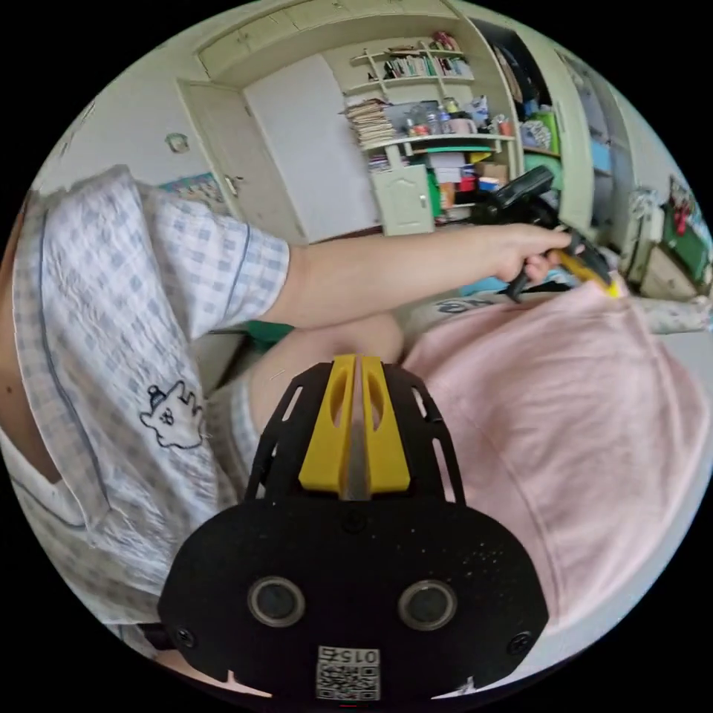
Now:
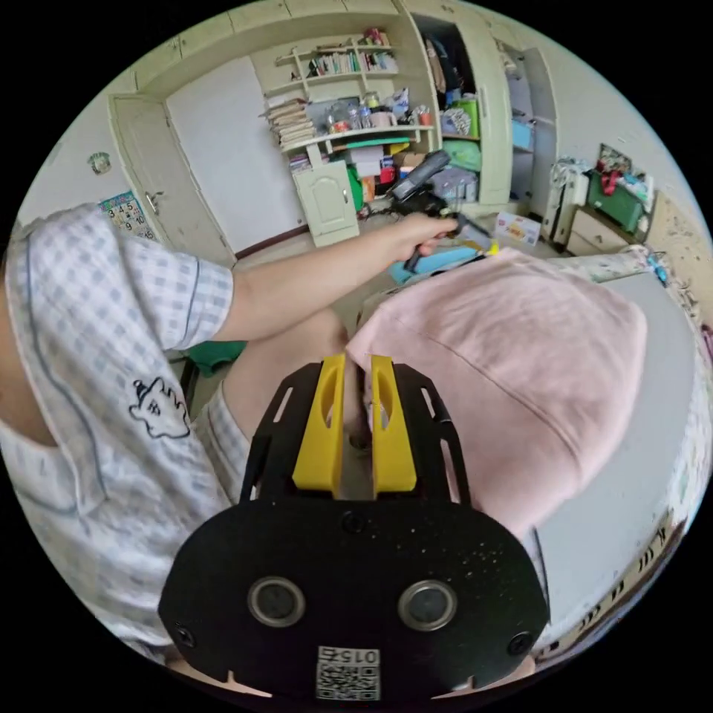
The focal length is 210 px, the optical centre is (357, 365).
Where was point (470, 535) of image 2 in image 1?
on the gripper
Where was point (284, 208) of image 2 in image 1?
[361, 205]
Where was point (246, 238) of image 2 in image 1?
[323, 230]
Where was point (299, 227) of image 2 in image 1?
[375, 227]
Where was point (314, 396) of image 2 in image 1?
moved
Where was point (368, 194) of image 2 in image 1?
[447, 201]
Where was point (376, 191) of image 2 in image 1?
[456, 199]
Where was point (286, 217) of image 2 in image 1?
[363, 214]
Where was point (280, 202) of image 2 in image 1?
[359, 200]
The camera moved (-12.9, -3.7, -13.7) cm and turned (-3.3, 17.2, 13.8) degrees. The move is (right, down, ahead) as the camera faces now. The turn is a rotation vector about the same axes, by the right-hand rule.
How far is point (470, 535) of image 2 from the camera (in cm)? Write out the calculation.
Same point in image 1: it moves with the camera, so can't triangulate
Depth by eye: about 3.9 cm
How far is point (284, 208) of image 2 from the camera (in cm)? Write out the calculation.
Same point in image 1: (361, 205)
Lens distortion: too large to triangulate
Depth by eye: about 186.7 cm
